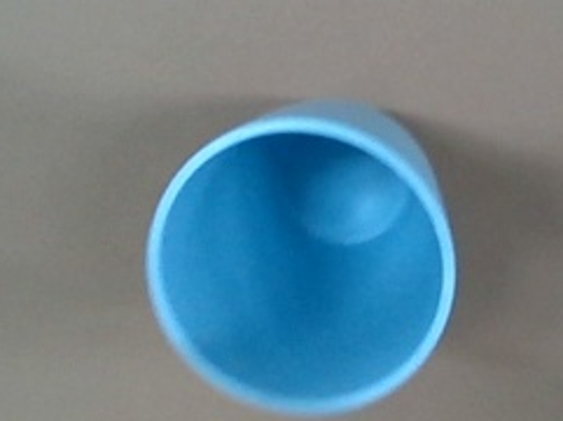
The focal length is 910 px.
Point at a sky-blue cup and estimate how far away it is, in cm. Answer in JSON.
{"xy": [302, 251], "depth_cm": 31.7}
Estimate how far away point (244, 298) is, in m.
0.272
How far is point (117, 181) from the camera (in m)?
0.332
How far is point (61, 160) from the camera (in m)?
0.332
